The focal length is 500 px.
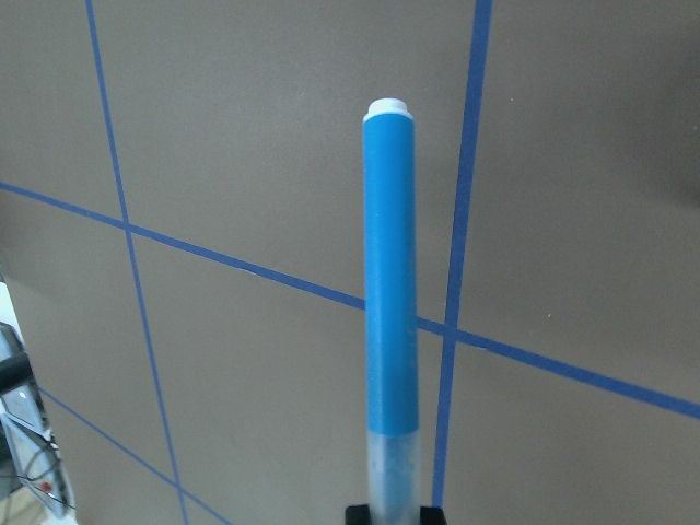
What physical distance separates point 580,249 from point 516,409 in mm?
131

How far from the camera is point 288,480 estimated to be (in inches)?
22.14

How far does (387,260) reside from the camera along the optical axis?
15.2cm

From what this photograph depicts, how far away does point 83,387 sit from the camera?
0.804 metres

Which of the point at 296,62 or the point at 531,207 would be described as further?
the point at 296,62

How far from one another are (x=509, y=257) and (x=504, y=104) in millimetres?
97

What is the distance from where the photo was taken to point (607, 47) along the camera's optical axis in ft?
0.872

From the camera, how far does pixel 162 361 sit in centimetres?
63.4

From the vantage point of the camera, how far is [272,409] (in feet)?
1.754

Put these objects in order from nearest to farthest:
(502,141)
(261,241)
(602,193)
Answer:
(602,193) → (502,141) → (261,241)

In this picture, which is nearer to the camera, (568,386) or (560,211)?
(560,211)

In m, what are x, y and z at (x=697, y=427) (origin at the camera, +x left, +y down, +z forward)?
(-0.207, 0.099, 0.299)

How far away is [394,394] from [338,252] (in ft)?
0.874

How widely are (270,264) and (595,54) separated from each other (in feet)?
1.000

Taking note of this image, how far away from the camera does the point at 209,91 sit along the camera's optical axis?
439mm

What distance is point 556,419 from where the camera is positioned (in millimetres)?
351

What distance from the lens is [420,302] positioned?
38.4cm

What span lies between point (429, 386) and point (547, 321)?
116 millimetres

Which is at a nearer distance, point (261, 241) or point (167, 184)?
point (261, 241)

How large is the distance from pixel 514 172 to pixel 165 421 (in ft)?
1.902

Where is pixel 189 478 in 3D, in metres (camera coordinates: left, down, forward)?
(0.223, 0.303, 0.700)

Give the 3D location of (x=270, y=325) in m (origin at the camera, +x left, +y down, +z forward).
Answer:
(0.078, 0.063, 0.493)

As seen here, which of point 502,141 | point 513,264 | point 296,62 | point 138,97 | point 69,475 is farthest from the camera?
point 69,475
